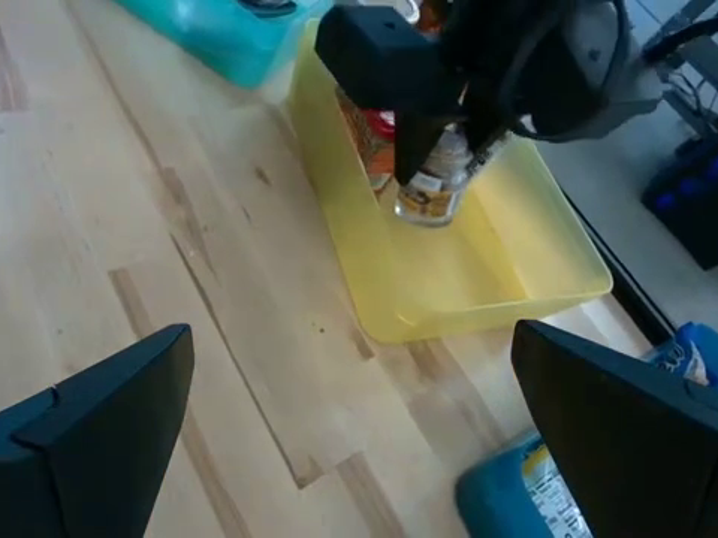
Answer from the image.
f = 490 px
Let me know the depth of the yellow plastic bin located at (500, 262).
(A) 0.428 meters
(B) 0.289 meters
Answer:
(A) 0.428 meters
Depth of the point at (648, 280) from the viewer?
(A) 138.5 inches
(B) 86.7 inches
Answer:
(B) 86.7 inches
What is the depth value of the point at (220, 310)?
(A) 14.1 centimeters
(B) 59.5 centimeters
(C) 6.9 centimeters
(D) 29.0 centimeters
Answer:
(D) 29.0 centimeters
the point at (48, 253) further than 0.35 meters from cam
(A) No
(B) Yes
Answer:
(A) No
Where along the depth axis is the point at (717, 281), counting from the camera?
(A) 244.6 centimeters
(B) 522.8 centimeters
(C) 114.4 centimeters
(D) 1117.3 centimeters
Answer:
(A) 244.6 centimeters
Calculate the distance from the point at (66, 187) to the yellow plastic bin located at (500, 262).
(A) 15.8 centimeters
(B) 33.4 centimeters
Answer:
(B) 33.4 centimeters
